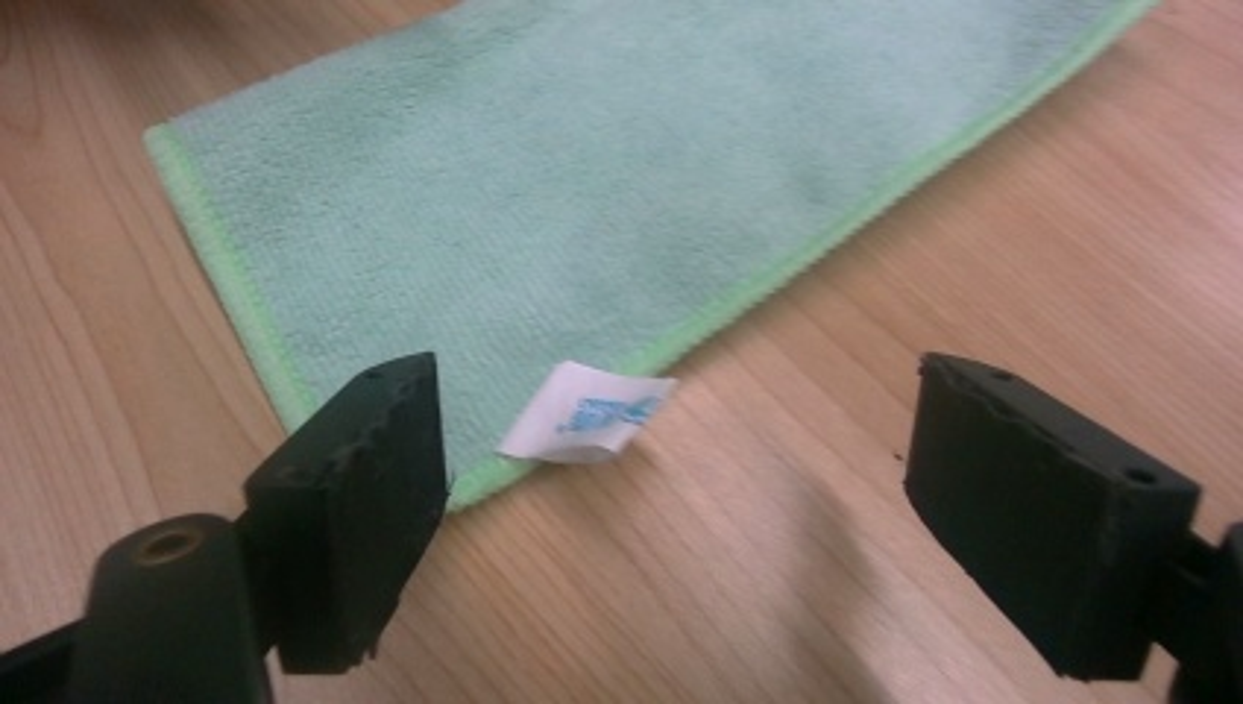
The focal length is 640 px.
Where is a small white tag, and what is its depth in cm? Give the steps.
Pixel: (587, 409)
Edge pixels: (579, 463), (595, 370)
Size in the image = sqrt((595 - 579)**2 + (463 - 370)**2) = 94 px
Actual size ~ 1.8 cm
Depth = focal length * actual size / size in the image = 640 * 1.8 / 94 = 12.3 cm
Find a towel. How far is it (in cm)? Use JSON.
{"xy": [523, 189], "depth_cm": 15.4}
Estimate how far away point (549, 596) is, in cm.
11.9
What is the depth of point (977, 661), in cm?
11.2
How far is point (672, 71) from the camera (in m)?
0.171
